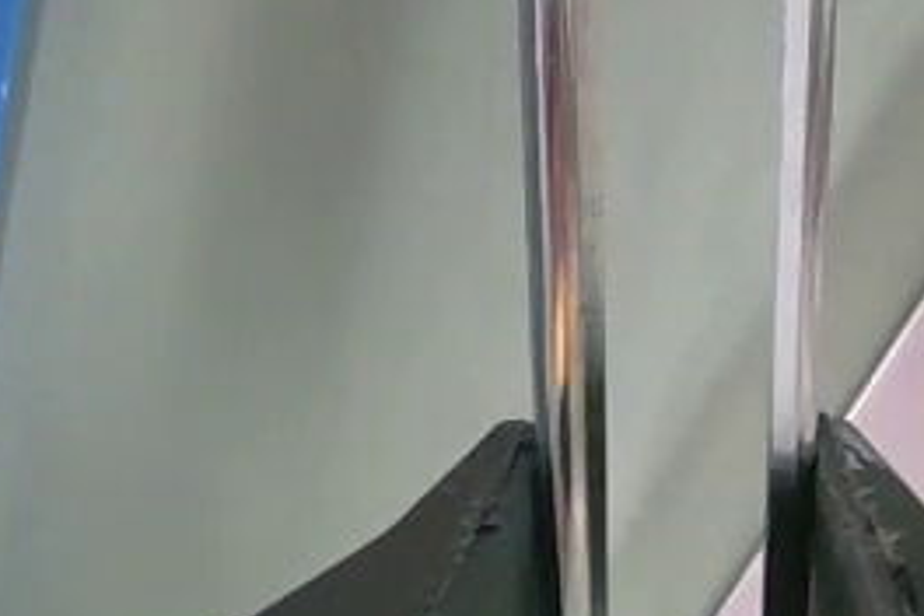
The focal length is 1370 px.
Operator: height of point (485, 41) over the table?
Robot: 0 mm
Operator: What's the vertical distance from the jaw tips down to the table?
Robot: 109 mm
